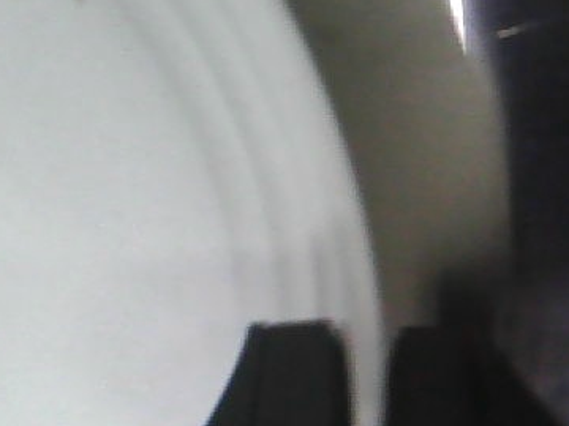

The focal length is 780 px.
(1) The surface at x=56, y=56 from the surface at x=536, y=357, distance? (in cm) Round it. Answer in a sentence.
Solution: The distance separating the surface at x=56, y=56 and the surface at x=536, y=357 is roughly 9 cm.
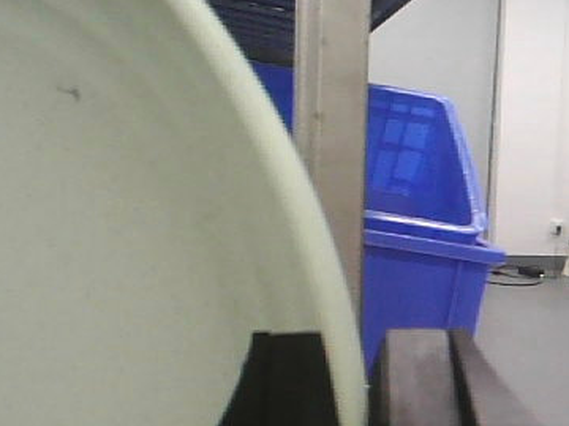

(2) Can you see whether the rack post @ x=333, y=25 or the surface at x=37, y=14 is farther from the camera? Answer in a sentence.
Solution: Between the rack post @ x=333, y=25 and the surface at x=37, y=14, the object deeper in the scene is the rack post @ x=333, y=25.
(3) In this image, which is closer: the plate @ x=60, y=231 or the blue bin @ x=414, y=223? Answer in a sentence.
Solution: Of the plate @ x=60, y=231 and the blue bin @ x=414, y=223, the shallower in depth is the plate.
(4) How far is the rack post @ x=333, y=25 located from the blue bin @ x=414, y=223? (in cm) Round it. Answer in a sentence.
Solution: The segment joining the rack post @ x=333, y=25 and the blue bin @ x=414, y=223 has a length of 21 cm.
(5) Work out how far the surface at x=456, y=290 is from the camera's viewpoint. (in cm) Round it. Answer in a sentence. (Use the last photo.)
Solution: The distance between the lens and the surface at x=456, y=290 is 76 cm.
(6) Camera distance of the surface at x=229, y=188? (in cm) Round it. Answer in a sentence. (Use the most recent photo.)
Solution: The camera's distance to the surface at x=229, y=188 comes out to 13 cm.
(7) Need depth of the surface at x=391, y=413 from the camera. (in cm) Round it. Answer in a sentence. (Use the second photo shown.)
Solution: The depth at the surface at x=391, y=413 is 10 cm.
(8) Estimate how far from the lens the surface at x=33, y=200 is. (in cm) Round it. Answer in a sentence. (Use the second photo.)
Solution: Along the camera's viewing axis, the surface at x=33, y=200 is 16 cm out.
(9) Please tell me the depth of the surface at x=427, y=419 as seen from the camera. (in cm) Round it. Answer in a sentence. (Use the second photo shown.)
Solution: The depth at the surface at x=427, y=419 is 9 cm.
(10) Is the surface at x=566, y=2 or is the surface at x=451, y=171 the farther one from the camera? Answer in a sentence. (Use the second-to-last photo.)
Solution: Of the two, the surface at x=566, y=2 and the surface at x=451, y=171, the farther is the surface at x=451, y=171.
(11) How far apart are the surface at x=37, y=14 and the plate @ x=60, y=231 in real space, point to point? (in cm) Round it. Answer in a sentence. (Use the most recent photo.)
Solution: The 3D distance between the surface at x=37, y=14 and the plate @ x=60, y=231 comes to 4 cm.
